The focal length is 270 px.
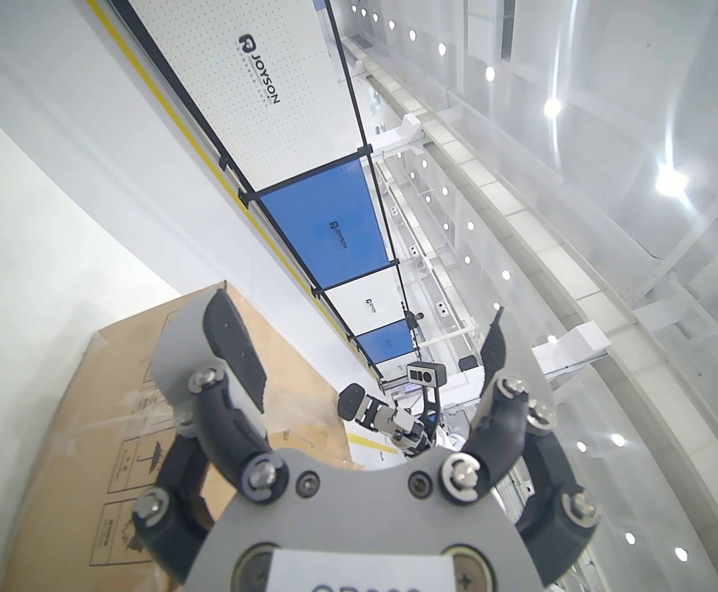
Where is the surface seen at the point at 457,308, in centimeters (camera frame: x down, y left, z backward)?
(37.3, -275.8, -785.6)

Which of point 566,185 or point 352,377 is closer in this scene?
point 352,377

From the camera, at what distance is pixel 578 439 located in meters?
5.836

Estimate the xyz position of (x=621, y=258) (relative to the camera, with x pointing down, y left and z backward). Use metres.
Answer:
(-0.682, -4.738, -4.655)

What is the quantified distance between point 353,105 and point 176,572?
7.582 ft

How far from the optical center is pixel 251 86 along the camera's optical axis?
168.1cm

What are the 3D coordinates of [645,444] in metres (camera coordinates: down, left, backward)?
(2.676, -5.050, -4.298)

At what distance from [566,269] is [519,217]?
1587mm

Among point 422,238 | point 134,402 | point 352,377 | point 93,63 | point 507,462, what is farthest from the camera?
point 422,238

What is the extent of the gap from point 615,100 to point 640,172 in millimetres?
1160

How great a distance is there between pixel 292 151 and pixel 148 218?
48.43 inches

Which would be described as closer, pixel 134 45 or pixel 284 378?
pixel 284 378

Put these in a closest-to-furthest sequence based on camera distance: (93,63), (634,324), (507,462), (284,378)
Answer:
(507,462), (284,378), (93,63), (634,324)

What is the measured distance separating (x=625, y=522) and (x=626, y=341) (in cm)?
383.2

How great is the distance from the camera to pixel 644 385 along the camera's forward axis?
4.168 m

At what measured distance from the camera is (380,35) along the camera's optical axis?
8.350 metres

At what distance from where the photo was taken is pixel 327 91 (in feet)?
5.845

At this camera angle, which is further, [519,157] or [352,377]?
[519,157]

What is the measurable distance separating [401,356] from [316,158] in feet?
12.466

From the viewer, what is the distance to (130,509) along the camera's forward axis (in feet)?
0.465

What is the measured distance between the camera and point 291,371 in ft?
1.125

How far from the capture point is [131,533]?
0.437 feet

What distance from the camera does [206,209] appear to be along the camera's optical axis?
167.5 centimetres
